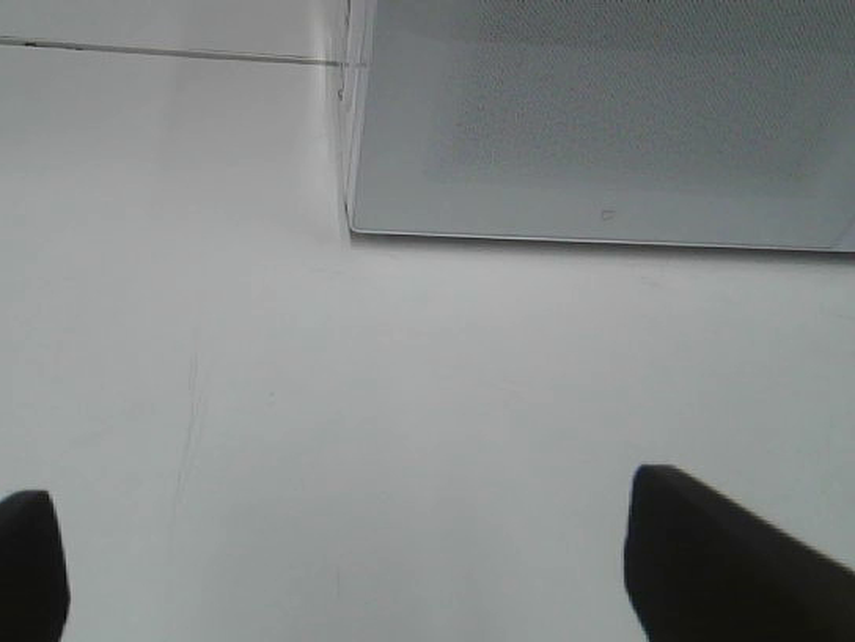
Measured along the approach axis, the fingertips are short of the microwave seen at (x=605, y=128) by 37.6 cm.
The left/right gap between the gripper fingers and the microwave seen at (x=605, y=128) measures 15.8 cm right.
